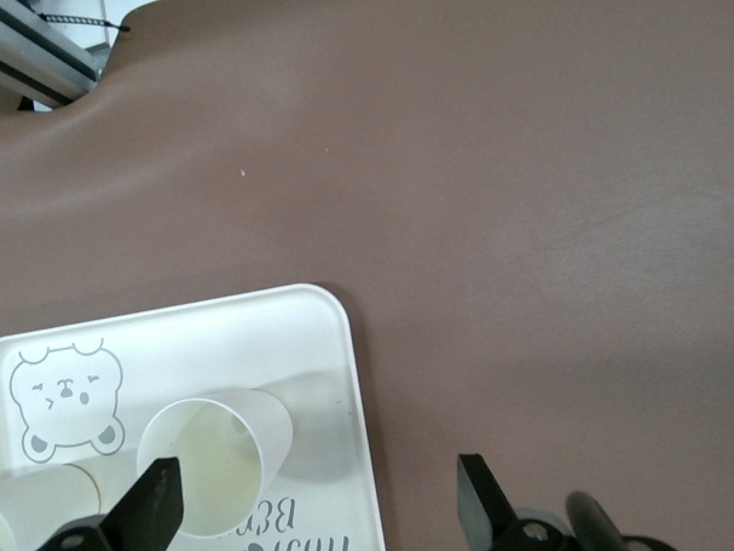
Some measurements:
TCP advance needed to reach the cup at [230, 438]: 7 inches.
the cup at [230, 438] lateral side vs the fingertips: Left.
